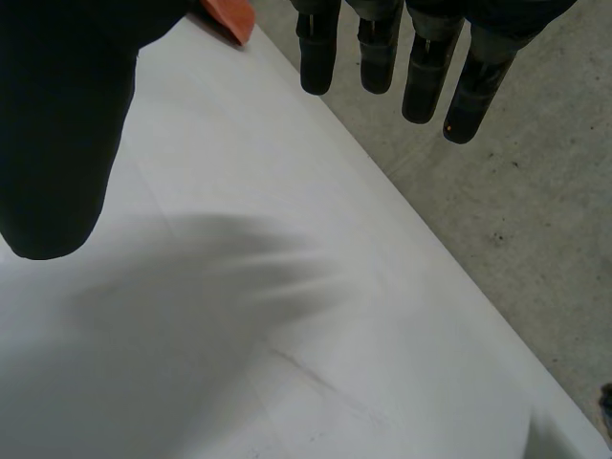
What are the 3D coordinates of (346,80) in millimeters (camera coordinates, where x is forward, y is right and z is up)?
(755, 88, 292)

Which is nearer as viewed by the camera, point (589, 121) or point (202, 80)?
point (202, 80)

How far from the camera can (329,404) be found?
0.626 ft

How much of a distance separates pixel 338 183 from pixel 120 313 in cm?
33.1

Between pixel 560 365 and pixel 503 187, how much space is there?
279mm

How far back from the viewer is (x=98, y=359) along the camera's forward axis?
0.425 ft

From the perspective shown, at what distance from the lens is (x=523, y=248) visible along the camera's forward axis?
0.582 metres

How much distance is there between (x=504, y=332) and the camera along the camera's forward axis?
21.00 inches

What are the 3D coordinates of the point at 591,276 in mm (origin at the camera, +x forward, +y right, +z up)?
(535, 414, -72)

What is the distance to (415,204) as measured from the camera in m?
0.677

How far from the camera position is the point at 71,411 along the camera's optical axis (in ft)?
0.374

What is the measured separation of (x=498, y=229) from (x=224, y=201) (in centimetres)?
50.8

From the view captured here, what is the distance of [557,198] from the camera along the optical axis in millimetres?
557

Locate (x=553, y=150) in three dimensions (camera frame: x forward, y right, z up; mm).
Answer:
(562, 377, 114)

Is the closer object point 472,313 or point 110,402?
point 110,402

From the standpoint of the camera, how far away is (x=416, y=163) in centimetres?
67.6

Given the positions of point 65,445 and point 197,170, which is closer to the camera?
point 65,445

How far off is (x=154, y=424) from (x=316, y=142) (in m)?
0.419

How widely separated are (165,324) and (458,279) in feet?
1.608

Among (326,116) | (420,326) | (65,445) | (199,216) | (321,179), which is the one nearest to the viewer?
(65,445)

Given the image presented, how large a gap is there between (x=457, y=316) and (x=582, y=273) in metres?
0.258

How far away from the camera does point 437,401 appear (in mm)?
265

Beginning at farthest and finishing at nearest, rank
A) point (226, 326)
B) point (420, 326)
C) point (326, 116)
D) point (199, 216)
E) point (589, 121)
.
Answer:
point (326, 116), point (589, 121), point (420, 326), point (199, 216), point (226, 326)
